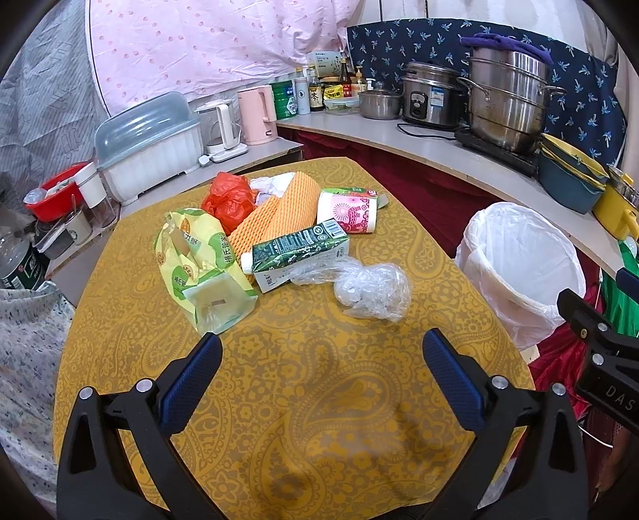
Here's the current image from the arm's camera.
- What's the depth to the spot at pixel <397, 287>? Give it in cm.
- 24.4 cm
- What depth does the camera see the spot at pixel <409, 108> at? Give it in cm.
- 76.0 cm
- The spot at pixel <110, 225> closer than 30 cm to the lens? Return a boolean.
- false
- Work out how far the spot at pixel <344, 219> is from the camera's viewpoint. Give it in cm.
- 34.6 cm
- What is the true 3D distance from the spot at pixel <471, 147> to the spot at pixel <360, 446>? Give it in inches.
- 31.1 in
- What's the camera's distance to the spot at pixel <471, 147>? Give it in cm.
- 59.5 cm
